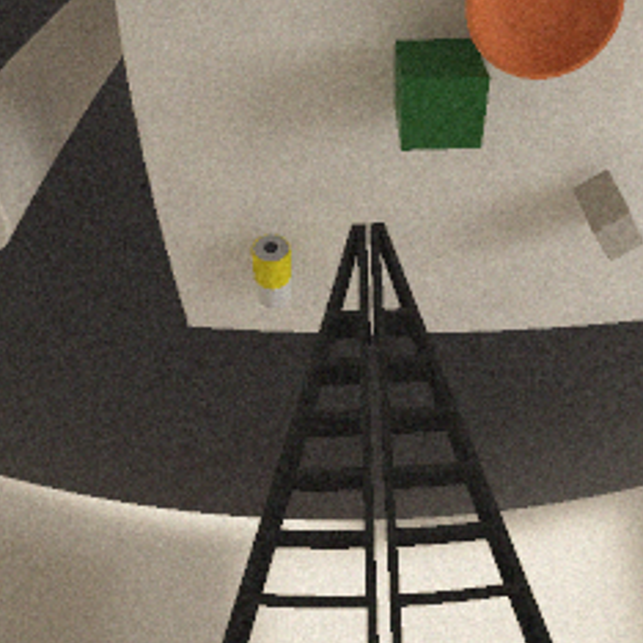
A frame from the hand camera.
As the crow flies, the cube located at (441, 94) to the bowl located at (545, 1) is 7.7 cm.
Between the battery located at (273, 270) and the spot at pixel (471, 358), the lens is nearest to the battery located at (273, 270).
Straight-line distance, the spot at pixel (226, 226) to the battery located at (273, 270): 4.4 cm.
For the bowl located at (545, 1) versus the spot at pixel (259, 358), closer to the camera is the bowl located at (545, 1).
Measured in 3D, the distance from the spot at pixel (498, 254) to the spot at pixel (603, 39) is 18.5 cm.
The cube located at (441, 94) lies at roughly 22.9 cm from the camera.
